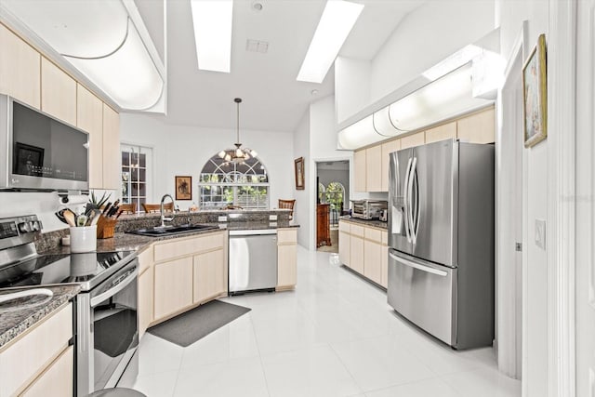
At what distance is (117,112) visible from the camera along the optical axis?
104 inches

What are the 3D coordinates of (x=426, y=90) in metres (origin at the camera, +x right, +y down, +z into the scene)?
(1.29, -1.08, 2.93)

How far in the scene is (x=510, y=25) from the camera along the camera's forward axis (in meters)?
1.88

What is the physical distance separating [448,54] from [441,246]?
7.13 ft

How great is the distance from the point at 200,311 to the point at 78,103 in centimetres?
215

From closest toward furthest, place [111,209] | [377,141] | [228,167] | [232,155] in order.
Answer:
[111,209] < [377,141] < [232,155] < [228,167]

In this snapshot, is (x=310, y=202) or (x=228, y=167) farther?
(x=228, y=167)

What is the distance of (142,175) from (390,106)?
555 cm

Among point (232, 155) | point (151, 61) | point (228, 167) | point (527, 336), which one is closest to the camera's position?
point (527, 336)

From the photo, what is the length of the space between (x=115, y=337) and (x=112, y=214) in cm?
128

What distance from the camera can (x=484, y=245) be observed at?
2377 millimetres

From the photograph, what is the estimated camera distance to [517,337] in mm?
1978

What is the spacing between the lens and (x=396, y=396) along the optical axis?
179 centimetres

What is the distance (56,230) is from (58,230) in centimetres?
1

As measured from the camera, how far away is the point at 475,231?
236 centimetres

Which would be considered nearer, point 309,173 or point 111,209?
point 111,209

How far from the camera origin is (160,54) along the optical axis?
8.88 ft

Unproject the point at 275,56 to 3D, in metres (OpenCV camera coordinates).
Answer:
(-0.34, -2.22, 4.57)

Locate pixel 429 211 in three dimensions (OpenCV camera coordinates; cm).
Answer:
(113, 11, 249)

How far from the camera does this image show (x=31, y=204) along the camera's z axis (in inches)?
75.3

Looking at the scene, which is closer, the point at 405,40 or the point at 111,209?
the point at 111,209

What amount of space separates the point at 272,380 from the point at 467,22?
11.9 feet

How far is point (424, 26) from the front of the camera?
11.7 ft
